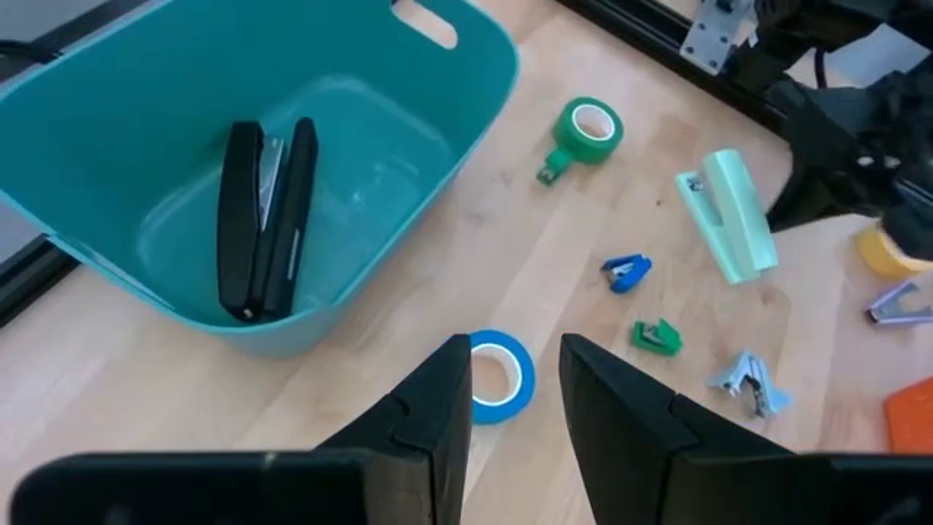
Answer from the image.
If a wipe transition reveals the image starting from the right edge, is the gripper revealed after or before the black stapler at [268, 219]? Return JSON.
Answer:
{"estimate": "before"}
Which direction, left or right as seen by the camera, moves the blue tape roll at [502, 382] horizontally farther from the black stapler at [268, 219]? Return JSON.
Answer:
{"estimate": "right"}
